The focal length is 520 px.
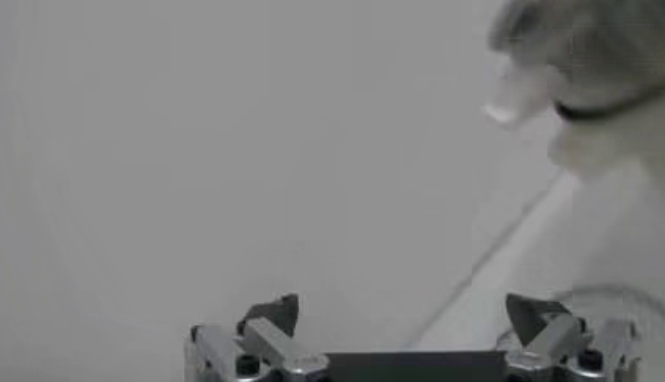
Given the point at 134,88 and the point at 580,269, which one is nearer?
the point at 580,269

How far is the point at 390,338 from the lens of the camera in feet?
2.448

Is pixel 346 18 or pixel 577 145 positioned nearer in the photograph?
pixel 577 145

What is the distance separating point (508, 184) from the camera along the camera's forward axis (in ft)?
2.242

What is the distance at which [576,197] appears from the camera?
1.931 feet

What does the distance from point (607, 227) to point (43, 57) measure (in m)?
0.713

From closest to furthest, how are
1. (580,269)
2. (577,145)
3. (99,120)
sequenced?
1. (577,145)
2. (580,269)
3. (99,120)

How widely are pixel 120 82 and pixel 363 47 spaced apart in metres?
0.323

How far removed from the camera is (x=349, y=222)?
71.4 centimetres

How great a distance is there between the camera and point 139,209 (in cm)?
73.7

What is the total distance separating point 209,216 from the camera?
28.71 inches

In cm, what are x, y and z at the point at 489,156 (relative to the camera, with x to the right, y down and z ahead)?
(21.0, -4.6, 67.7)

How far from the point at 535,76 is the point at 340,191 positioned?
0.419 m

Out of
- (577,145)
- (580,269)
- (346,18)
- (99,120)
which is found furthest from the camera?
(99,120)

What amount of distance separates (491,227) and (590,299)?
257 mm

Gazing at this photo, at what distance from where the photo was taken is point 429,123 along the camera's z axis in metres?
0.675

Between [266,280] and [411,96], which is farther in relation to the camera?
[266,280]

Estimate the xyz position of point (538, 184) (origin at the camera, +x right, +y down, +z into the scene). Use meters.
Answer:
(0.278, -0.008, 0.679)

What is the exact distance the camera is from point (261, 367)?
162mm

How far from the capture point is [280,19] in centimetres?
66.3

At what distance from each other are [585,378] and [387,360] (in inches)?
2.46

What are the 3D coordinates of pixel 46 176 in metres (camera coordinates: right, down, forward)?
(-0.390, -0.019, 0.738)

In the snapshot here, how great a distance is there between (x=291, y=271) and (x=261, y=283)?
47 millimetres
